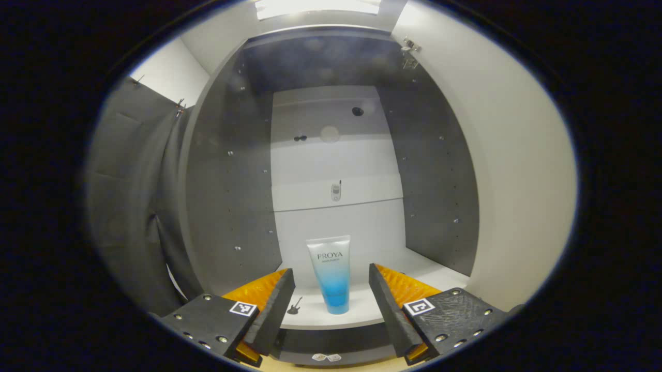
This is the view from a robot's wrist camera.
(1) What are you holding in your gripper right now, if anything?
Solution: My gripper doesn't appear to be holding anything; its jaws are open with a tube standing between and beyond them.
(2) Point 225,121 or point 385,73: which one is farther away from the camera?
Solution: I think point 385,73.
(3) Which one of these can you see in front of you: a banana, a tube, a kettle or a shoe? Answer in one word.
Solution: Tube
(4) Okay, point 403,129 versus the white-to-blue tube @ 331,274: which one's closer to the camera?
Solution: Should be the white-to-blue tube @ 331,274.
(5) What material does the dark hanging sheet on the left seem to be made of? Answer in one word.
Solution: Fabric
(6) i need the depth for point 388,223
Solution: About 44.9 centimetres.
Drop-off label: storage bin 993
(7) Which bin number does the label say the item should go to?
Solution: Bin 993
(8) For this image, determine the depth of point 285,265.
Solution: 41.1 centimetres.
